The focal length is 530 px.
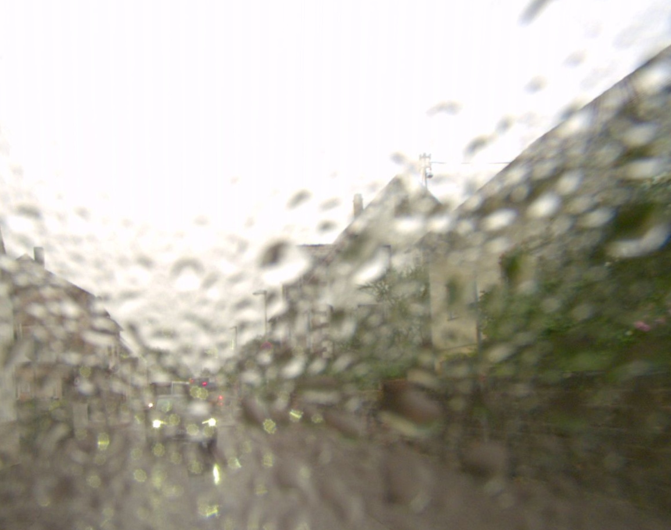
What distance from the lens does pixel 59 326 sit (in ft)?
112

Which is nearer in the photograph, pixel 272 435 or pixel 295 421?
pixel 272 435

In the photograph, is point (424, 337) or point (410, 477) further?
point (424, 337)

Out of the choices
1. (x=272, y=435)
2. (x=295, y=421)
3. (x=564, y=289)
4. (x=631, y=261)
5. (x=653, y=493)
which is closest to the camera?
(x=653, y=493)

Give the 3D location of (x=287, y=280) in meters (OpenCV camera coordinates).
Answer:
(-3.15, 0.93, 33.22)

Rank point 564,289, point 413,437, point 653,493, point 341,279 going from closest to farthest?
point 653,493
point 564,289
point 413,437
point 341,279

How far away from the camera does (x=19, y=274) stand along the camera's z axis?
34.8 m

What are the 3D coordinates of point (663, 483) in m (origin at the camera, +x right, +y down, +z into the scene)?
(3.15, 2.20, 5.78)

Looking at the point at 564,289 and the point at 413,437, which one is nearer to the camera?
the point at 564,289

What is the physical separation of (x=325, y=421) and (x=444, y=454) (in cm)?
1004

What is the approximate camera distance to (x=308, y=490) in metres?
7.65

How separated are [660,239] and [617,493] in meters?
3.25

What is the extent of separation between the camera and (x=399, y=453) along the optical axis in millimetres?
11199

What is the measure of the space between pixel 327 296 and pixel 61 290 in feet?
66.8

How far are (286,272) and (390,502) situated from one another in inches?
1070

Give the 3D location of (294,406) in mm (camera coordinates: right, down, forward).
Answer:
(-1665, 5597, 20970)

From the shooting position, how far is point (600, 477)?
6.47 meters

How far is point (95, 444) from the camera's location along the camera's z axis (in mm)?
14252

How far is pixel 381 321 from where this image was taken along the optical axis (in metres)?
25.2

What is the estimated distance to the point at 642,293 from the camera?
9208 millimetres

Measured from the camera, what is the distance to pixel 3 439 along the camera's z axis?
857cm

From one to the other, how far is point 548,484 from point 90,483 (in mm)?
7018

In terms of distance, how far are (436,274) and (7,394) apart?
51.5 feet
